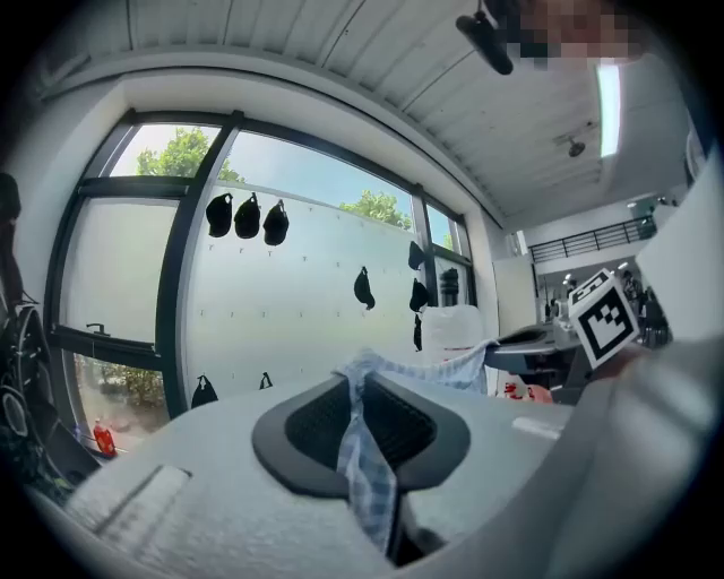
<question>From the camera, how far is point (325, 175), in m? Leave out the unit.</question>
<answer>1.10</answer>
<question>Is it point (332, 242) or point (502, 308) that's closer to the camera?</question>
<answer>point (332, 242)</answer>
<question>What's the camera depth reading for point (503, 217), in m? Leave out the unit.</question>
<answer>2.36</answer>
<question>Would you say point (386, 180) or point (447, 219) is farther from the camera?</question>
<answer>point (447, 219)</answer>
